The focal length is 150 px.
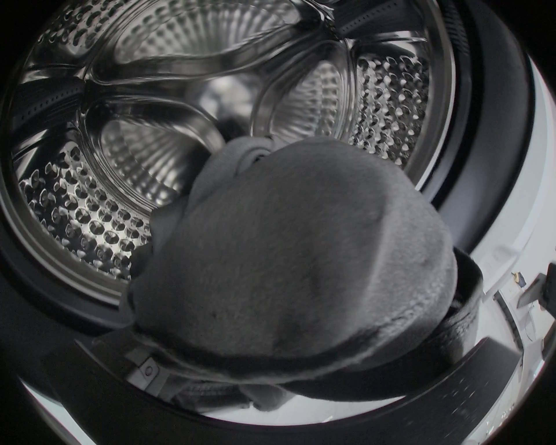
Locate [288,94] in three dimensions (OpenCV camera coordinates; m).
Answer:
(0.018, -0.206, 0.197)

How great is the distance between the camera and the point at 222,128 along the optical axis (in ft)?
0.602

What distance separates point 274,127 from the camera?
0.220 metres

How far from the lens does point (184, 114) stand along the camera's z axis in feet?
0.517

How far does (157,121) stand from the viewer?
15.5 centimetres

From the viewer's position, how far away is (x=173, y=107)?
146 mm

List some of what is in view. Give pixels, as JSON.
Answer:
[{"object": "steel drum", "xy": [144, 144]}, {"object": "garment", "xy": [301, 260]}]

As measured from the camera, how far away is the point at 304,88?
208 millimetres

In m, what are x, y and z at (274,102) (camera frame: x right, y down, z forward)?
(-0.004, -0.181, 0.192)

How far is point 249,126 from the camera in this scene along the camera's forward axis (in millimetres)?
195

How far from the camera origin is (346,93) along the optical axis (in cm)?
23.9
